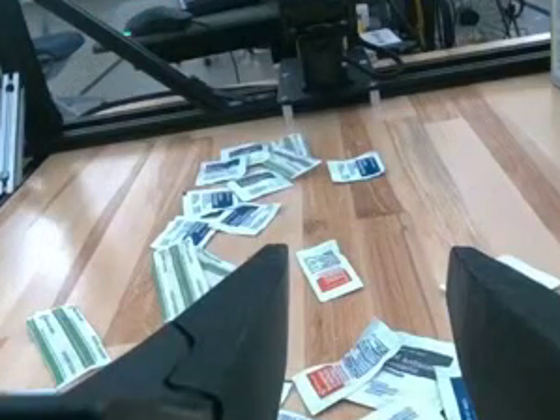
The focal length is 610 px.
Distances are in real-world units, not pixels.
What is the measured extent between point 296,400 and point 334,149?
34.3 cm

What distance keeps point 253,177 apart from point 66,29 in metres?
0.384

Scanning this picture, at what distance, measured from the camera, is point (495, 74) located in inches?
28.60

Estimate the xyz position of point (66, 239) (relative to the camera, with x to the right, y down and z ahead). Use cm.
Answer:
(-18.8, 2.5, 55.3)

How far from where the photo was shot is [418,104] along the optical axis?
695 mm

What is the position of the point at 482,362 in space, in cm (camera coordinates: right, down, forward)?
(3.0, 2.2, 8.9)

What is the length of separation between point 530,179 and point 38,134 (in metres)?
0.579

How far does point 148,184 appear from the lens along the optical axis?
0.630 metres

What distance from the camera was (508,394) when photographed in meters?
0.081

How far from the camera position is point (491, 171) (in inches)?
20.21

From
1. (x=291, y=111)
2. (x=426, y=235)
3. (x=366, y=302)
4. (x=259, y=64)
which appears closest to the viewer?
(x=366, y=302)

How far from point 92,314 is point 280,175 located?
0.741 ft

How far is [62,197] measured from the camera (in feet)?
2.106

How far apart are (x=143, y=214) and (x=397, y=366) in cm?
31.3

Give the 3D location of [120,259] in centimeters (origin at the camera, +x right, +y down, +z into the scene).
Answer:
(-12.7, 3.9, 50.2)

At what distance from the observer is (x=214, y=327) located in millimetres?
75

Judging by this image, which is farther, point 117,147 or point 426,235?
point 117,147

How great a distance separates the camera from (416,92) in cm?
73.1

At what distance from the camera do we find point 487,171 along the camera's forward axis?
51.5cm

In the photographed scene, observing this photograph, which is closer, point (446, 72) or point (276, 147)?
point (276, 147)

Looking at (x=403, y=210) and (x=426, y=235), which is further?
(x=403, y=210)

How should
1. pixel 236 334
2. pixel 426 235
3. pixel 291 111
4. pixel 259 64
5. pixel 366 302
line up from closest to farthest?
pixel 236 334, pixel 366 302, pixel 426 235, pixel 291 111, pixel 259 64

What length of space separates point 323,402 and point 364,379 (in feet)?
0.082
